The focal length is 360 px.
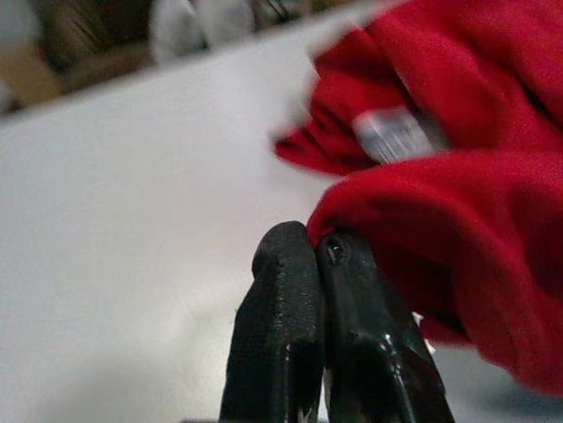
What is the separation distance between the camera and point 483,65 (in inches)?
8.02

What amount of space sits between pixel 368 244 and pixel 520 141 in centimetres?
14.4

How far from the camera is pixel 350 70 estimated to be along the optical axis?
252 millimetres

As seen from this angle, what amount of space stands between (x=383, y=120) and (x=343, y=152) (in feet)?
0.105

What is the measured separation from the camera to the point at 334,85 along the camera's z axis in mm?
251

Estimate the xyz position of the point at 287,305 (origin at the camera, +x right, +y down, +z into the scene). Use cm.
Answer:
(0.0, 1.6, 6.2)

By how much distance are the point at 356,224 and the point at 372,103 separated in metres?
0.167

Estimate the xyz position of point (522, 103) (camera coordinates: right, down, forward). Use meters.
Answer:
(0.124, -0.056, 0.184)

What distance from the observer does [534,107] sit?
184mm

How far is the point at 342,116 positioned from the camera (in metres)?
0.234

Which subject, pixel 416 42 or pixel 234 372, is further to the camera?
pixel 416 42

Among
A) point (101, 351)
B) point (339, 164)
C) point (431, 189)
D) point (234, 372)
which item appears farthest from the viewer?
point (339, 164)

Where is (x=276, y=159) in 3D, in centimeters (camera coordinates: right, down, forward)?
(-0.7, -4.1, 28.0)

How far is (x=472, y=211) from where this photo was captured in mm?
79

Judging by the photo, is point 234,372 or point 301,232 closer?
point 234,372

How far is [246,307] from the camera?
0.064m

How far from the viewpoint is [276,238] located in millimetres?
80

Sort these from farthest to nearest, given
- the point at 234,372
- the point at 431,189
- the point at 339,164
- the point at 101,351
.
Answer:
the point at 339,164
the point at 101,351
the point at 431,189
the point at 234,372

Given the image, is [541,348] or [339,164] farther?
[339,164]

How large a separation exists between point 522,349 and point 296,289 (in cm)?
6.5

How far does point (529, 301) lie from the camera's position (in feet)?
0.276

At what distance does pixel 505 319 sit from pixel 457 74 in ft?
0.529

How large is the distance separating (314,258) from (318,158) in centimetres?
16.8
